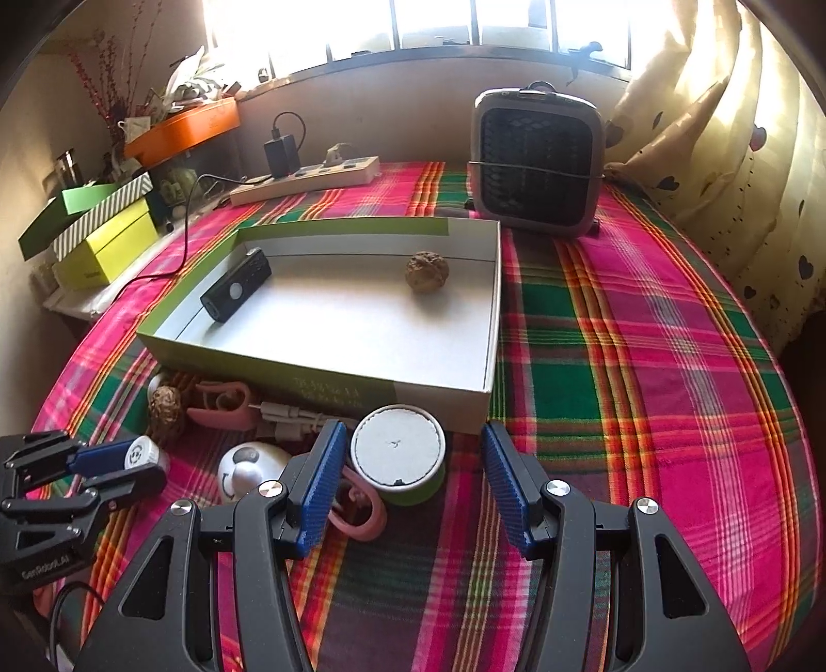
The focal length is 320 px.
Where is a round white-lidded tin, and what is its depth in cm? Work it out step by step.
Location: (398, 453)
Edge pixels: (370, 484), (435, 418)
Span in the image = √((435 − 370)² + (484 − 418)²) = 93 px
Real span ≈ 3.3 cm
Distance = focal length × real span / span in the image = 320 × 3.3 / 93 = 11.4 cm
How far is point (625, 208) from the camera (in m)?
0.32
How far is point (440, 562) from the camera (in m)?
0.10
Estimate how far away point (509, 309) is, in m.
0.20
